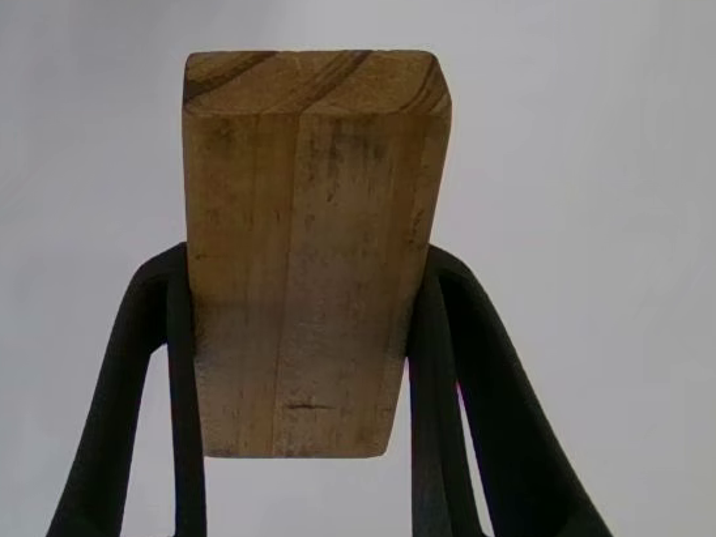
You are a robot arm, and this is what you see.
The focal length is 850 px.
Find the depth of pixel (13, 365). Report lengths in centimetres. Roughly is fine. Just the number.
33
Give me the range from the camera to pixel (711, 179). Report lengths in centimetres. Roughly is fine. Just the number.
44
Give me the depth of pixel (680, 284). Report lengths in centimetres. Roughly is fine. Just the number.
46
Estimate the distance from the camera to pixel (698, 169). Report lengths in centimetres. Roughly is fine. Just the number.
44
how far away is pixel (17, 403) from the camera in this shot
Report lengths in centimetres. Roughly is fine. Just the number.
34
